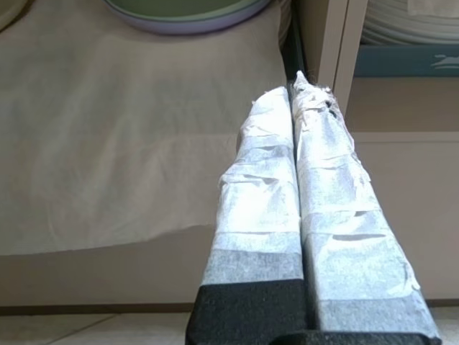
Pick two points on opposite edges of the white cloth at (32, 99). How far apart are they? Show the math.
Physical span ~ 25.8 cm
Opposite edges: (26, 14), (44, 252)
Span in pixels = sqrt((44 - 26)**2 + (252 - 14)**2) = 239 px
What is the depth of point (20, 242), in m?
0.51
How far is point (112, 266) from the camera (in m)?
0.61
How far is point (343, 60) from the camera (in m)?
0.38
